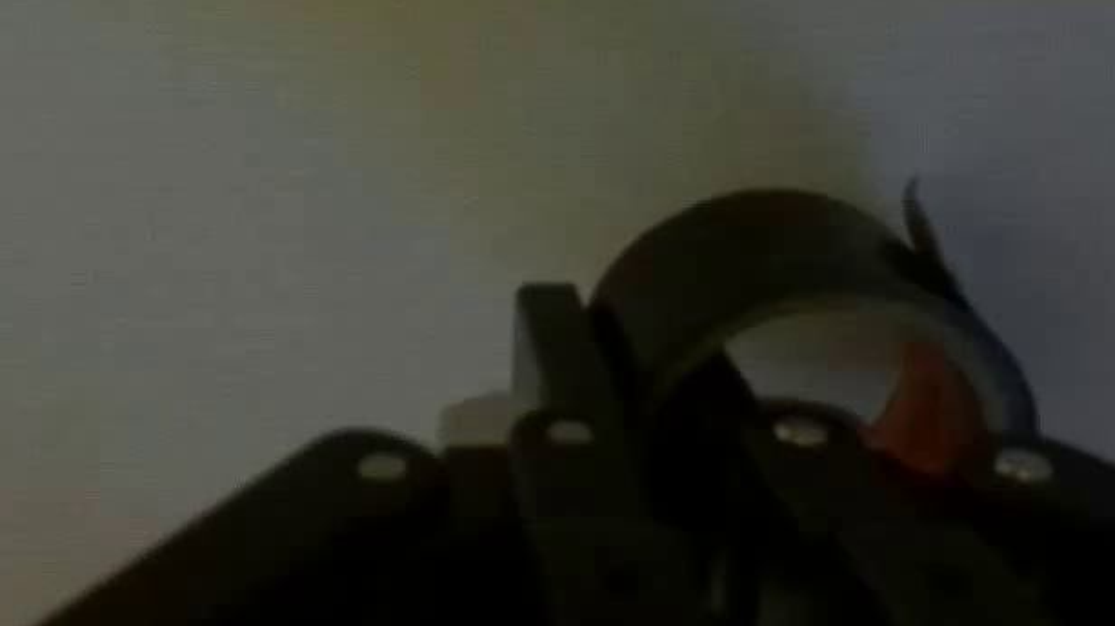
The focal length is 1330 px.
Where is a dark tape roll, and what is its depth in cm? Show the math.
Location: (763, 257)
Edge pixels: (596, 292), (977, 317)
Apparent size = √((977 − 596)² + (317 − 292)²) = 382 px
Actual size ≈ 4.3 cm
Distance from the camera = focal length × actual size / apparent size = 1330 × 4.3 / 382 = 15.0 cm
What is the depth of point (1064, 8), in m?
0.147
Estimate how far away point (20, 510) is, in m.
0.372
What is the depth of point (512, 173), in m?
0.209
